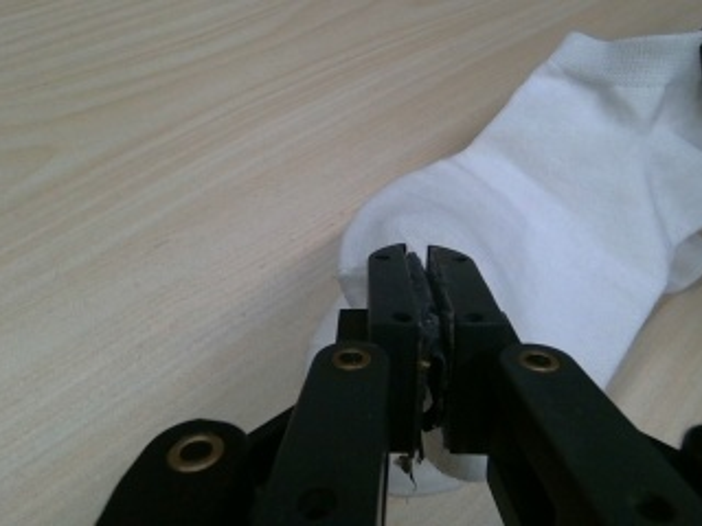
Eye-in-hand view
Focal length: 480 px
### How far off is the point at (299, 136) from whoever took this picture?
Approximately 20.6cm

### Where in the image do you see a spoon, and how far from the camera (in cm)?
I don't see a spoon.

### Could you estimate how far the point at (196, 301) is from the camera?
Approximately 16.3cm

